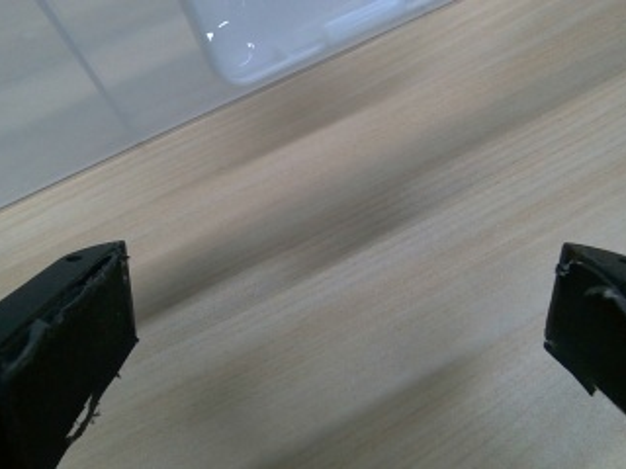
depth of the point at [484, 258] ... 13.2 cm
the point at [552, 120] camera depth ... 15.1 cm
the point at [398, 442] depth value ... 11.4 cm
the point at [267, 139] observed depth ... 14.9 cm
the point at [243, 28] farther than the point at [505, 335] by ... 4.3 cm
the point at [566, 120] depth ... 15.1 cm
